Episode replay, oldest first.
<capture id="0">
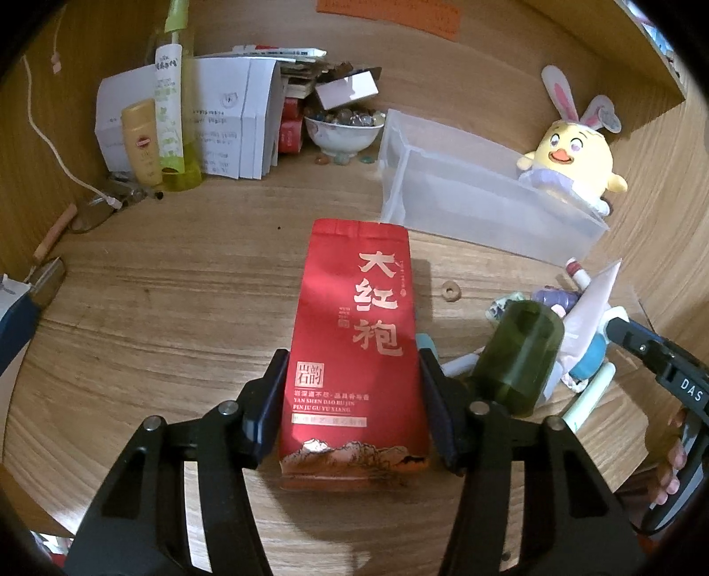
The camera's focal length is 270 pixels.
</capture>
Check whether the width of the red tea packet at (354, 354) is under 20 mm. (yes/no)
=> no
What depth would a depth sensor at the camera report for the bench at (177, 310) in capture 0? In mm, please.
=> 143
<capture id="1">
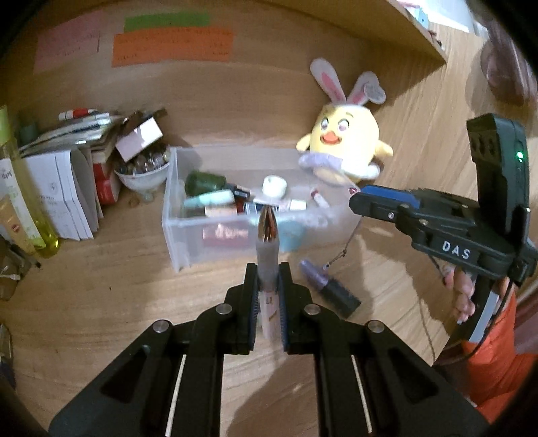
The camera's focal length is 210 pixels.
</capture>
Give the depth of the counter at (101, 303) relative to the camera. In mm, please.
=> 156
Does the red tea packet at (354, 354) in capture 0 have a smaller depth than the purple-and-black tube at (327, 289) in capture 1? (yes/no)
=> yes
